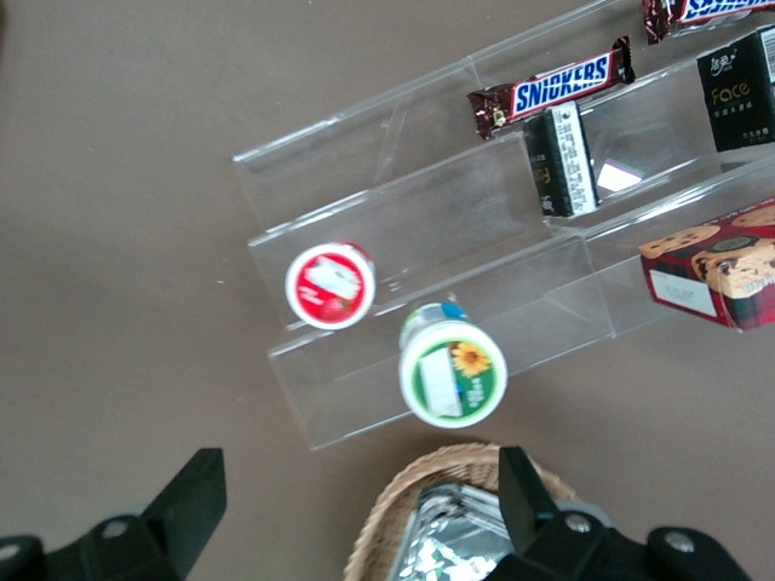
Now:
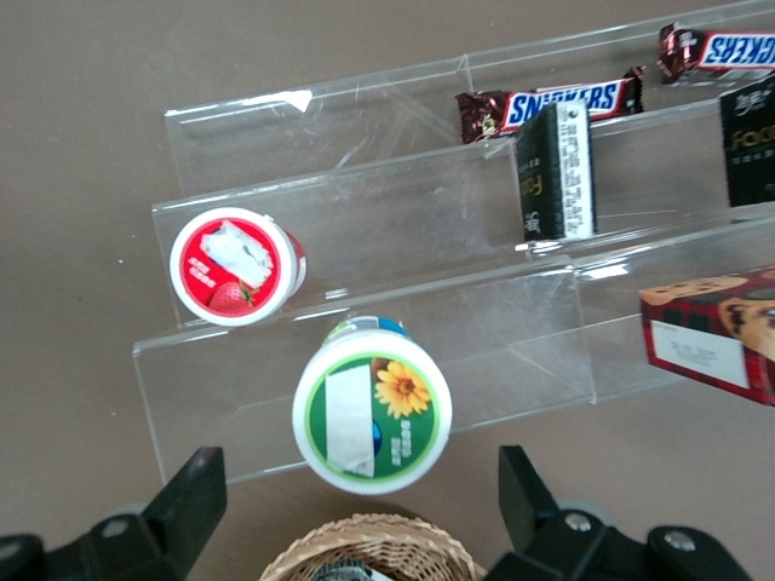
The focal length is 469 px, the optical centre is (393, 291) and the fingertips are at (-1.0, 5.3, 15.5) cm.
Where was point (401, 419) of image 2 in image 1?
[472, 378]
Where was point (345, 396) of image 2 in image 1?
[434, 369]
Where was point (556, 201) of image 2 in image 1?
[562, 187]
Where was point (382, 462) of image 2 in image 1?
[465, 406]
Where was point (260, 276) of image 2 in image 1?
[352, 291]
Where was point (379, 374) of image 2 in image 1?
[453, 352]
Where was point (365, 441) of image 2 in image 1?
[451, 395]
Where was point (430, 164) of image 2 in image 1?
[456, 166]
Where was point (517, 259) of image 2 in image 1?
[539, 232]
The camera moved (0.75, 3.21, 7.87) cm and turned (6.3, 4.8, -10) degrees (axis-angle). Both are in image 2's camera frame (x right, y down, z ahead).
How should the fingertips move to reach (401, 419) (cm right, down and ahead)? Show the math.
In image 1: (472, 378)
Lens distortion: small
With the camera's turn undone = (472, 378) rotated by (-6.3, -4.8, 10) degrees = (413, 441)
Disparity in y = 441 - 419 = 22 px
Pixels from centre = 441 - 291 = 150 px
Depth = (focal length × move down - pixels from centre × move ahead) / disparity = (469 × 3.21 - 150 × 7.87) / 22 = (1505.49 - 1180.5) / 22 = 324.99 / 22 = 14.8 cm
Right of the camera = (x - centre x) × depth / focal length = (401 - 393) × 14.8 / 469 = 0.3 cm
Down from the camera = (y - centre y) × depth / focal length = (419 - 291) × 14.8 / 469 = 4.0 cm
Offset = (right, down, depth) - fingertips = (0.3, 4.0, 14.8) - (-1.0, 5.3, 15.5) = (1.3, -1.3, -0.7) cm
Between the fingers? maybe
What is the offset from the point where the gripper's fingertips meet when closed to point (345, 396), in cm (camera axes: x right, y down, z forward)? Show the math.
In image 1: (434, 369)
Lens distortion: small
With the camera's turn undone = (434, 369) rotated by (-6.3, -4.8, 10) degrees = (376, 425)
Disparity in x = 376 - 345 = 31 px
Pixels from centre = 376 - 393 = -17 px
Depth = (focal length × move right - pixels from centre × move ahead) / disparity = (469 × 0.75 - (-17) × 7.87) / 31 = (351.75 - (-133.79)) / 31 = 485.54 / 31 = 15.7 cm
Right of the camera = (x - centre x) × depth / focal length = (345 - 393) × 15.7 / 469 = -1.6 cm
Down from the camera = (y - centre y) × depth / focal length = (396 - 291) × 15.7 / 469 = 3.5 cm
Offset = (right, down, depth) - fingertips = (-1.6, 3.5, 15.7) - (-1.0, 5.3, 15.5) = (-0.6, -1.8, 0.2) cm
Between the fingers? maybe
